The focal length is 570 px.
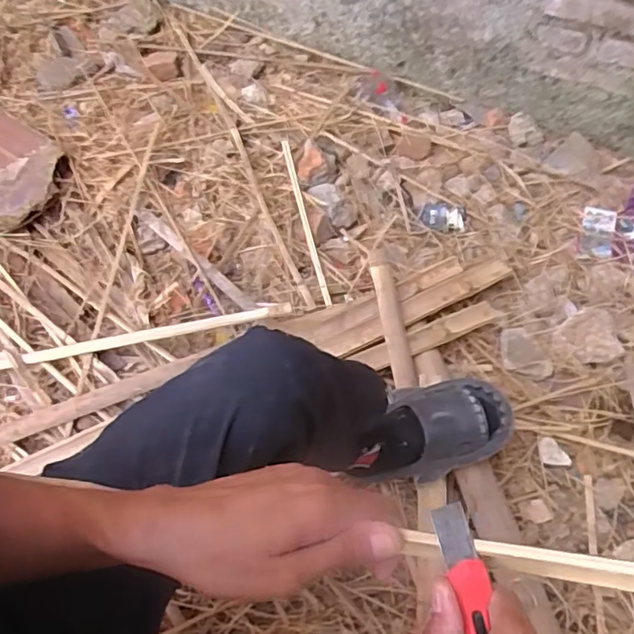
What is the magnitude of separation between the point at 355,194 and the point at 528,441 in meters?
0.579

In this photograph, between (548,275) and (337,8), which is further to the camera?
(337,8)

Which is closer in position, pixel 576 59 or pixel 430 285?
pixel 430 285

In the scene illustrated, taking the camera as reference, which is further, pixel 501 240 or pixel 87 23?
pixel 87 23

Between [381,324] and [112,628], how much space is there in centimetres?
65.1

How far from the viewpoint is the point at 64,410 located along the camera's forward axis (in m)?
0.920

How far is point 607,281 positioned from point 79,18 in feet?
4.343

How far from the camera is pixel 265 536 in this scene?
1.026 ft

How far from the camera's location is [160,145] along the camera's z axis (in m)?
1.191

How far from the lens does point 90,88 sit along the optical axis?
4.066 feet

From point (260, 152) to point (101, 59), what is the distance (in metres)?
0.457

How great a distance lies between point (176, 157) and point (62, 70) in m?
0.358

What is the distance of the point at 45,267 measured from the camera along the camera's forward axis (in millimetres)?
1053

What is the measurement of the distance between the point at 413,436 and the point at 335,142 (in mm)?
677

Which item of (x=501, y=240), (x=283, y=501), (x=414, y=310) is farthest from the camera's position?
(x=501, y=240)

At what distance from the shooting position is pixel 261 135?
1.229 meters

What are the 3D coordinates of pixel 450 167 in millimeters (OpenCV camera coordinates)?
(293, -329, 1268)

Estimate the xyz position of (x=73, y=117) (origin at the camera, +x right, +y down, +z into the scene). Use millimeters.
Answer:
(-522, -428, 1205)

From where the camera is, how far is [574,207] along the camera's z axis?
122.3cm

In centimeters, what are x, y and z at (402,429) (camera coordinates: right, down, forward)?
(13.0, 17.1, 87.6)

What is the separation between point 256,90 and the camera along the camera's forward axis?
1308 mm

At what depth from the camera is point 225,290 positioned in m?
1.075

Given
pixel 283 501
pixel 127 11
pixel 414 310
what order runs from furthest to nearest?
pixel 127 11, pixel 414 310, pixel 283 501
